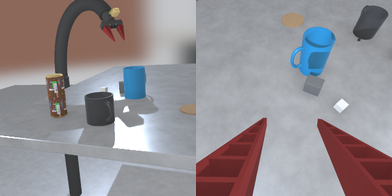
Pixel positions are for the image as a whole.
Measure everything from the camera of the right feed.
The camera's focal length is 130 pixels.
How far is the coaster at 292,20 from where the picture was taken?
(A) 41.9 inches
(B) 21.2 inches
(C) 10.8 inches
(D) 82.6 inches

B

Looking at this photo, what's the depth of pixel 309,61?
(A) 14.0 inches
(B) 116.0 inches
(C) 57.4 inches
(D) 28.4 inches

A

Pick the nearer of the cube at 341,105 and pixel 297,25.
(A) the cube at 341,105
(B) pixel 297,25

A

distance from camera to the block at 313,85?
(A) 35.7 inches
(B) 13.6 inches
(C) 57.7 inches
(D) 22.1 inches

B

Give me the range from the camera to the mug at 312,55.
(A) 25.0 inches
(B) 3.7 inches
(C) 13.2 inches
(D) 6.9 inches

C

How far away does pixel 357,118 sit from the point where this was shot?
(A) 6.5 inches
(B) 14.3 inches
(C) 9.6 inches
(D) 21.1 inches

B

